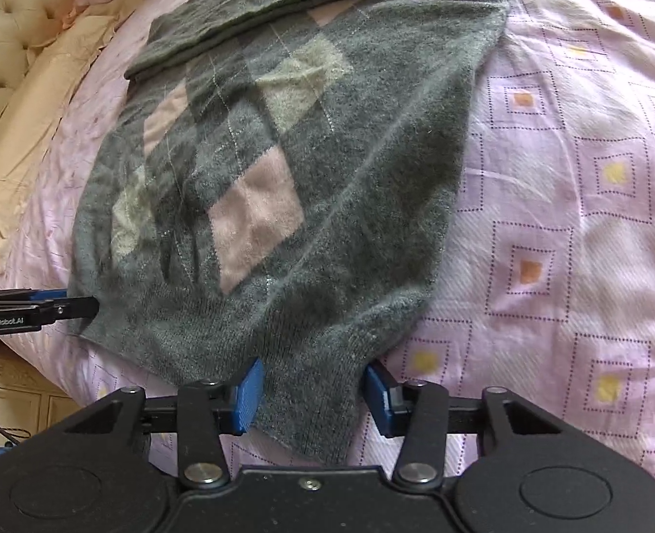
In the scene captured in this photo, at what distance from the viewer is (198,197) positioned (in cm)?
21.7

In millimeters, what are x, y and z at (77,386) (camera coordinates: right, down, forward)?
(-231, 109, 266)

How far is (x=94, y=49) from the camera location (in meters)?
0.637

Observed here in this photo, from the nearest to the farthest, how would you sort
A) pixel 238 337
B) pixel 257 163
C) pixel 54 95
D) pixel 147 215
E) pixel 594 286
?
pixel 594 286, pixel 238 337, pixel 257 163, pixel 147 215, pixel 54 95

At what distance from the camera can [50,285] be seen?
32.8 cm

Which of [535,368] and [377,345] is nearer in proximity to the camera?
[535,368]

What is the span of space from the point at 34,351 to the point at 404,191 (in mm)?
472

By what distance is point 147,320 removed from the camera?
8.83 inches

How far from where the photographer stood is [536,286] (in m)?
0.127

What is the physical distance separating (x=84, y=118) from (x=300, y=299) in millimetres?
535

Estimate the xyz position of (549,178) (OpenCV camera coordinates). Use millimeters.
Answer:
(96, -38, 132)

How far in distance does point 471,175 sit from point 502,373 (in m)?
0.086

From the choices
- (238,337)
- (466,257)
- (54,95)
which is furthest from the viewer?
(54,95)

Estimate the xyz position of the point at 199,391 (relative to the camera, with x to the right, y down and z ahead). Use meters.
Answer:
(-0.034, 0.033, 0.088)

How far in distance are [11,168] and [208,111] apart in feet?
2.127

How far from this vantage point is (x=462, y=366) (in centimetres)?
13.4

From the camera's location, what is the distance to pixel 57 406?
65.6 cm

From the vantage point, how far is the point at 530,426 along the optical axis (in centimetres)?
7.3

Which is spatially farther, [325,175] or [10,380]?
[10,380]

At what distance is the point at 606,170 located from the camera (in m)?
0.119

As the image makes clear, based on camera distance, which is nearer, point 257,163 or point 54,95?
point 257,163

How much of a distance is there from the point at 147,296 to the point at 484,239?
0.689ft
